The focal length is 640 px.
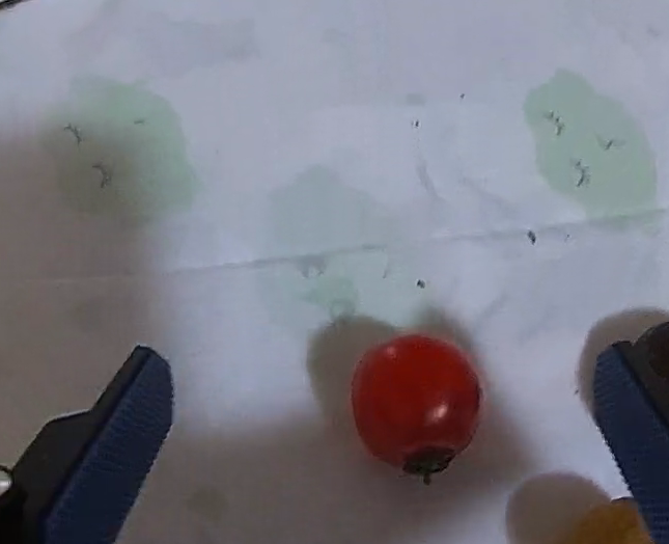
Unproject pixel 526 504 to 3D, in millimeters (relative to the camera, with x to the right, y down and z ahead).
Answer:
(42, 54, 133)

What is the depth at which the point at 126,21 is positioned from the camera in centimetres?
22.1

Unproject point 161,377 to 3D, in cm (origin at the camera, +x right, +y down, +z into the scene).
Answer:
(-3.3, 2.0, 11.6)

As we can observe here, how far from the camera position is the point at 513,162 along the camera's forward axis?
188mm

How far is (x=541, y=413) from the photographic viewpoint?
14.5 cm

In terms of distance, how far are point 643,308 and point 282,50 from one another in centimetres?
14.6

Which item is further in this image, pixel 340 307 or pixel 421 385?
pixel 340 307

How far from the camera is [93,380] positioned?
0.15 meters

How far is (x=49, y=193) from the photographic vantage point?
0.18m

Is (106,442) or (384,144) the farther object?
(384,144)

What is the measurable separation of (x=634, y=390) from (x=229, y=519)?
8.7cm

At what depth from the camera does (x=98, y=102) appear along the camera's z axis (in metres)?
0.20

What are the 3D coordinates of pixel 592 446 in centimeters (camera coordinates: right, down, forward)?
(6.0, 4.4, 14.0)

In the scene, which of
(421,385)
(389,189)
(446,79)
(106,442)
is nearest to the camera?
(106,442)

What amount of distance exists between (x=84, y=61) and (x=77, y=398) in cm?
12.7

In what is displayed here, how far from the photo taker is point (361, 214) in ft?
0.58

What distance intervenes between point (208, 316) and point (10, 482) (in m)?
0.08

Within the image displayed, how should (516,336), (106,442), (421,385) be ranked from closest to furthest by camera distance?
(106,442)
(421,385)
(516,336)

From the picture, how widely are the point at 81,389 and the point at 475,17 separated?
0.628ft

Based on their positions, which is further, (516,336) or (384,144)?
(384,144)

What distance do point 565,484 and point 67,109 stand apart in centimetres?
18.5

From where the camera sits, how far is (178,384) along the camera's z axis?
14.7 cm

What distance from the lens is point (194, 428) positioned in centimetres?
14.2
